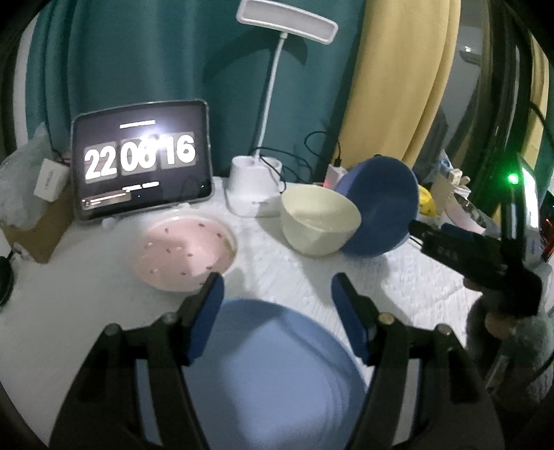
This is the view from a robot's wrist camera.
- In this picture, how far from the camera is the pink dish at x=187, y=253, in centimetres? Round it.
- approximately 26 centimetres
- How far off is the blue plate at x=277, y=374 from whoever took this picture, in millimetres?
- approximately 153 millimetres
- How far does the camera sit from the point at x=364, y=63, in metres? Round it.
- approximately 0.29 metres
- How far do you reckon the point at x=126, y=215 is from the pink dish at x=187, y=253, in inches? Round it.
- approximately 6 inches
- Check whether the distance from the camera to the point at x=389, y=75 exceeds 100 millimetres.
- yes
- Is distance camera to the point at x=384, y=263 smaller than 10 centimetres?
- no
